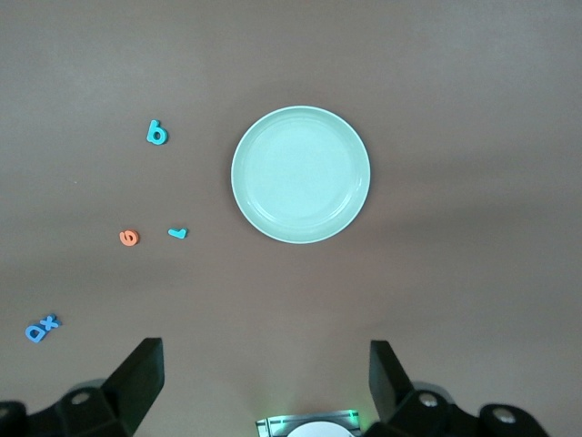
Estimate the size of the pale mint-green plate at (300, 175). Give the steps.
True size ≈ 19.8 cm
Edges: (231, 174), (369, 174)
Apparent size = 369 - 231 = 138 px
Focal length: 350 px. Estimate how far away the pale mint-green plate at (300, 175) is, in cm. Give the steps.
Distance from the camera = focal length · true size / apparent size = 350 · 19.8 / 138 = 50.2 cm
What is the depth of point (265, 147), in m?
0.510
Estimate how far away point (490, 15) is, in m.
0.462
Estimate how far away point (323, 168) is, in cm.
52.1
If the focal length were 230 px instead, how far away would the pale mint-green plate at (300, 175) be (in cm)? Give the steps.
Distance from the camera = focal length · true size / apparent size = 230 · 19.8 / 138 = 33.0 cm
